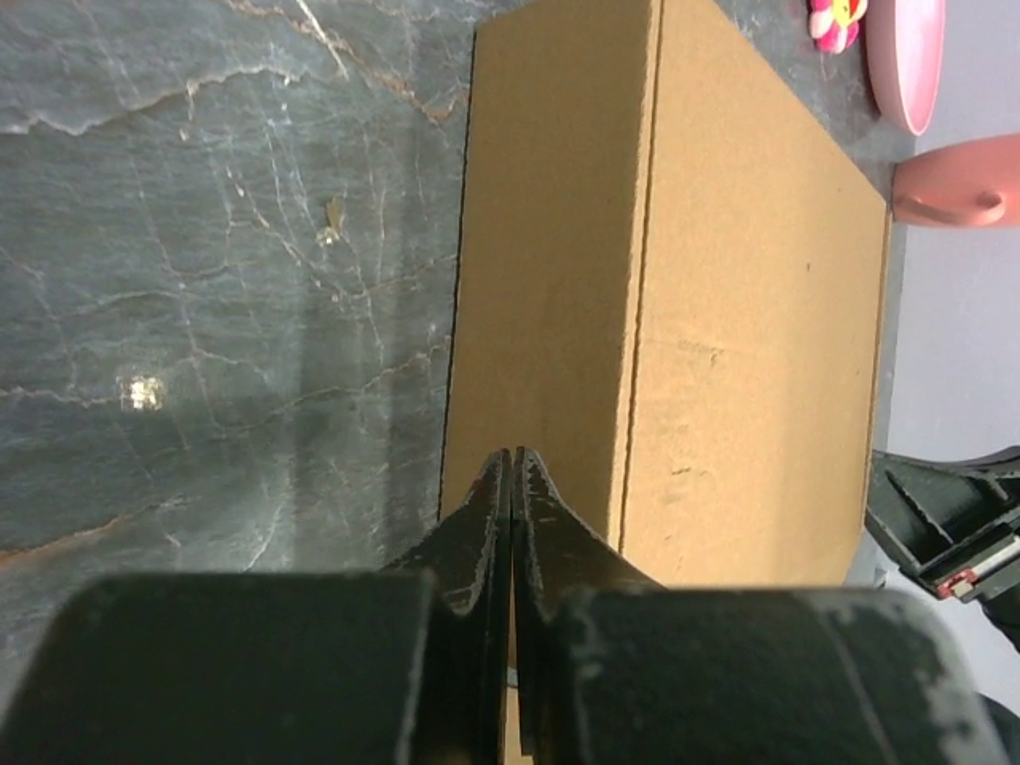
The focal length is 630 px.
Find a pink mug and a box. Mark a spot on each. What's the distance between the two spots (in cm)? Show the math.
Pink mug: pixel (961, 184), depth: about 55.3 cm
Box: pixel (674, 239), depth: about 15.8 cm
Offset across the image: about 38.5 cm
Depth offset = 55.3 - 15.8 = 39.5 cm
Straight-line distance = sqrt(offset across the image^2 + depth offset^2) = sqrt(38.5^2 + 39.5^2) = 55.2 cm
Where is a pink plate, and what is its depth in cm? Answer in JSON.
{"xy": [890, 40], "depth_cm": 45.6}
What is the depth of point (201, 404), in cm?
13.4
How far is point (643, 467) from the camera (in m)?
0.15
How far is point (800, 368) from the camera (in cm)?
24.6
